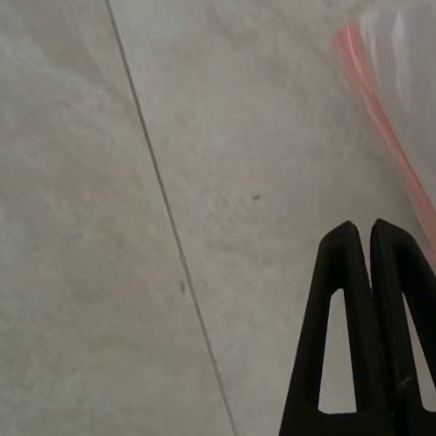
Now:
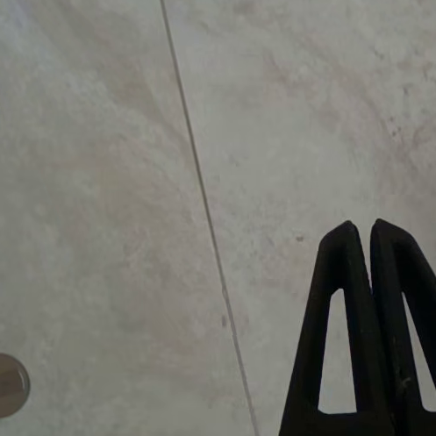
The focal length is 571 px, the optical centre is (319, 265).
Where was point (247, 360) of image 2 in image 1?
[210, 325]
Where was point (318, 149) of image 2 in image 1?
[269, 103]
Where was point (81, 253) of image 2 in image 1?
[30, 226]
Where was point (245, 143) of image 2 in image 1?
[192, 101]
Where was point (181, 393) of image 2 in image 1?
[144, 363]
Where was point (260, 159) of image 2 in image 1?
[208, 117]
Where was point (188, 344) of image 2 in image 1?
[148, 313]
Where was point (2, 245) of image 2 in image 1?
out of view
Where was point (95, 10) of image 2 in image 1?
out of view
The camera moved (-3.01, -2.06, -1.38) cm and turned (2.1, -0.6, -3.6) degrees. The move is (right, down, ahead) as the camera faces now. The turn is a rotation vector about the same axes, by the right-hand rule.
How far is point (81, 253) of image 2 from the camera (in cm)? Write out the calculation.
Match in image 1: (30, 226)
Lens distortion: small
Without the rotation = (30, 226) rotated by (-2.1, 0.6, 3.6) degrees = (40, 229)
Shift in x = 40 - 81 = -41 px
Pixels from centre = 40 - 319 = -279 px
Depth = (focal length * move right - pixels from centre * move ahead) / shift = (571 * (-3.01) - (-279) * (-1.38)) / (-41) = (-1718.71 - 385.02) / (-41) = -2103.73 / (-41) = 51.3 cm
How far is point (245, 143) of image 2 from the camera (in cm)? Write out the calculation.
Match in image 1: (192, 101)
Lens distortion: small
Without the rotation = (192, 101) rotated by (-2.1, 0.6, 3.6) degrees = (209, 116)
Shift in x = 209 - 245 = -36 px
Pixels from centre = 209 - 319 = -110 px
Depth = (focal length * move right - pixels from centre * move ahead) / shift = (571 * (-3.01) - (-110) * (-1.38)) / (-36) = (-1718.71 - 151.8) / (-36) = -1870.51 / (-36) = 52.0 cm
